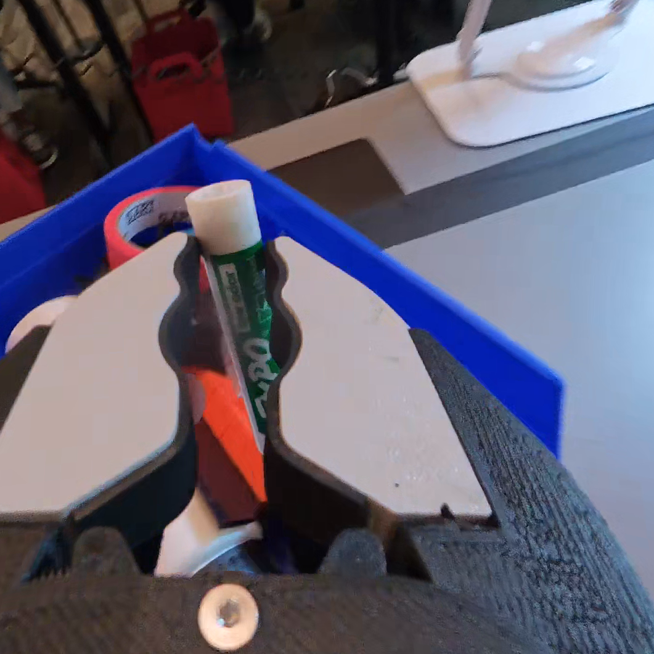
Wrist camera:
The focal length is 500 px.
Going straight from the green dry-erase marker at x=245, y=317 to the surface at x=332, y=138 covers 0.37 m.
The estimated distance from the surface at x=253, y=643 to the surface at x=516, y=440 is 0.05 m.
The camera is separated from the green dry-erase marker at x=245, y=317 by 0.14 m.
Seen from the camera, of the surface at x=516, y=440 and the surface at x=175, y=558 the further one is the surface at x=175, y=558.
The range from the camera to the surface at x=253, y=643 is 0.05 m.
Of the surface at x=332, y=138 and the surface at x=217, y=362, the one in front from the camera's view is the surface at x=217, y=362.
Between the surface at x=330, y=466 and the surface at x=233, y=29, the one more in the foreground is the surface at x=330, y=466.
